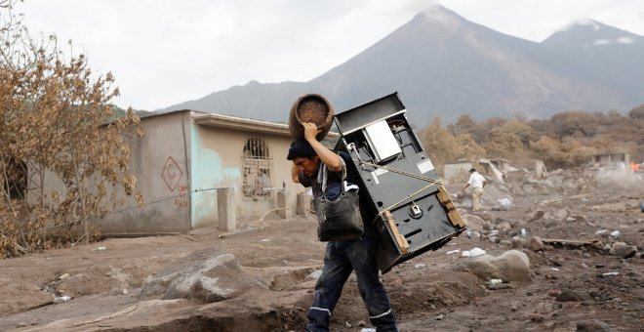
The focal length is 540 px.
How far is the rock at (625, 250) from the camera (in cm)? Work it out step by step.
Opposite edges: (611, 246), (636, 254)
Real size: about 36.6 cm
Size in the image = sqrt((636 - 611)^2 + (254 - 246)^2) = 26 px
Depth = focal length * real size / size in the image = 540 * 36.6 / 26 = 760.2 cm
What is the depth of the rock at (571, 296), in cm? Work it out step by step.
Opposite edges: (556, 296), (587, 296)
Real size: about 26.7 cm
Size in the image = 587 - 556 = 31 px
Depth = focal length * real size / size in the image = 540 * 26.7 / 31 = 465.1 cm
